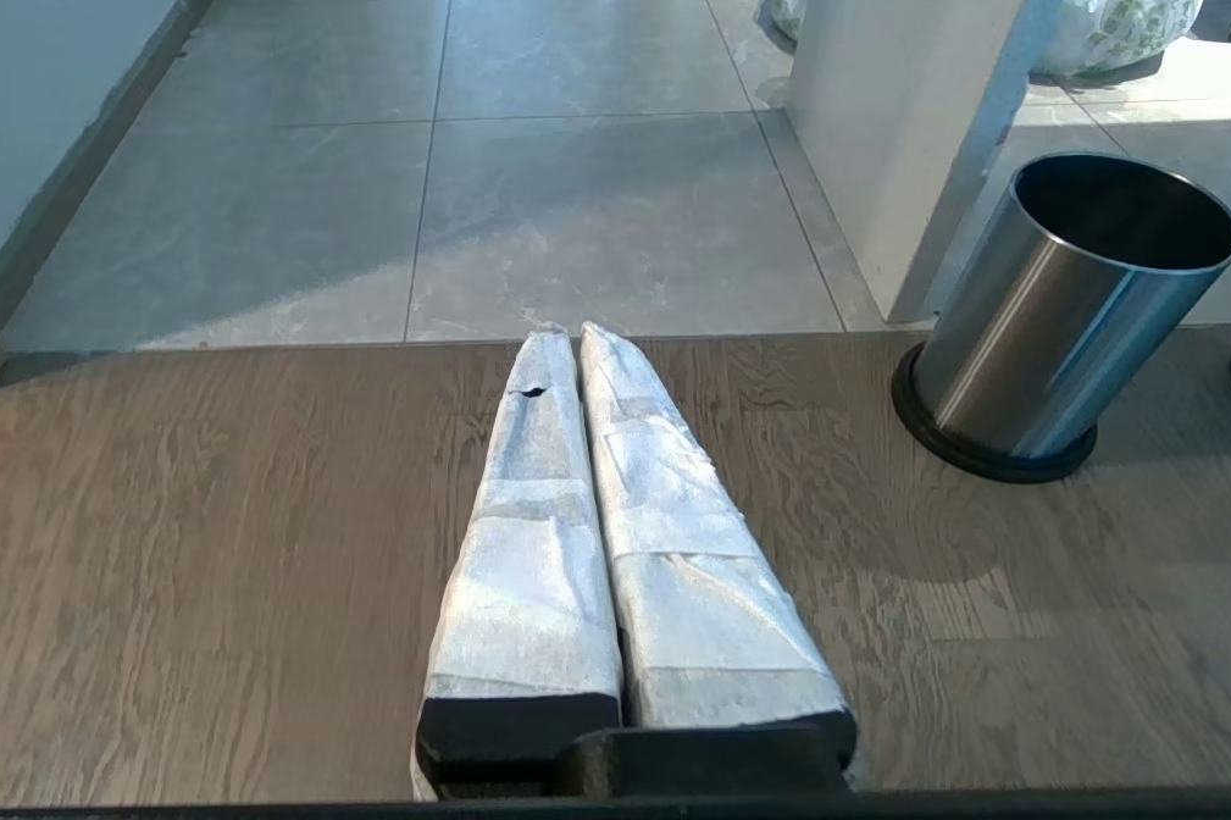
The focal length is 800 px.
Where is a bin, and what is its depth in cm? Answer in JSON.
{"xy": [1103, 293], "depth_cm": 72.1}
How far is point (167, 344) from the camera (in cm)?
109.7
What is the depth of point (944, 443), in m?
0.923
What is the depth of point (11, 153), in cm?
117.4
